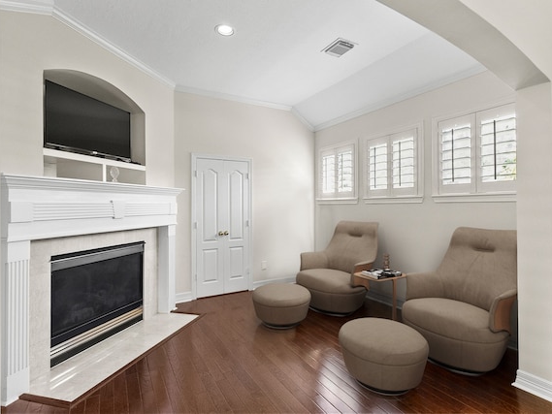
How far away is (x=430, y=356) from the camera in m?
2.60

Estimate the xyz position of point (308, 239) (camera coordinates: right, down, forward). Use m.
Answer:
(0.63, 0.62, 5.67)

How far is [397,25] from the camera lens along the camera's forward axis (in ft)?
9.66

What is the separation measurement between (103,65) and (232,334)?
3.22 meters

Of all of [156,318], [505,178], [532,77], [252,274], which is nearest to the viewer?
[532,77]

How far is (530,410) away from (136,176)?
14.0 feet

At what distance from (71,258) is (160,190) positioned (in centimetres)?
122

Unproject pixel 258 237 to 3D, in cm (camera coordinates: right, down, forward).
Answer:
(-29, 51, 514)

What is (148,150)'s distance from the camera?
3.87m

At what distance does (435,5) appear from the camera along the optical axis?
1.48 metres

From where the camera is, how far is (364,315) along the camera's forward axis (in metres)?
3.78

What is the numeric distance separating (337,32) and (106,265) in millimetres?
3434

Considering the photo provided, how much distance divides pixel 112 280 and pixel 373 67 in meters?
3.99

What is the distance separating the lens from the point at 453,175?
3.45 meters

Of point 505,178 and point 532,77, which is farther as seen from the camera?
point 505,178

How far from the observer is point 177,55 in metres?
3.59

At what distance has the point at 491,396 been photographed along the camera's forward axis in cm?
213

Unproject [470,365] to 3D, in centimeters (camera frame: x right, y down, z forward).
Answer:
(154, 125, 234)

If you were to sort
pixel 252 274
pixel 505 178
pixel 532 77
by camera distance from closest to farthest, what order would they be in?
1. pixel 532 77
2. pixel 505 178
3. pixel 252 274

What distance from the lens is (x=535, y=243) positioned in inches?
85.3

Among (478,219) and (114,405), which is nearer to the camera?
(114,405)

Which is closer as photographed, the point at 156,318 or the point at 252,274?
the point at 156,318

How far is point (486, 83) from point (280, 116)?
312 centimetres
